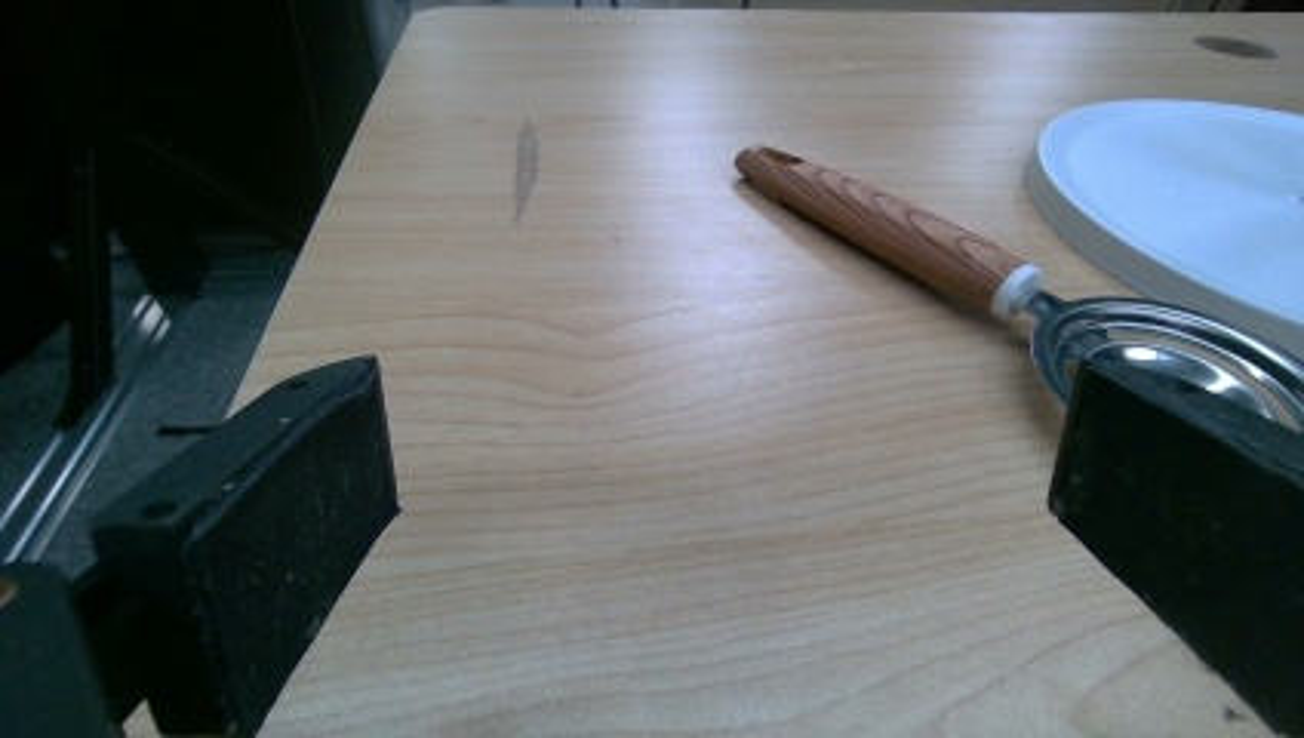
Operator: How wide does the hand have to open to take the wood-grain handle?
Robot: 0.7 inches
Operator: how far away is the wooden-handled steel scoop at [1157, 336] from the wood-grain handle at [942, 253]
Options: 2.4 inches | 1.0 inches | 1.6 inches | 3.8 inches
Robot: 2.4 inches
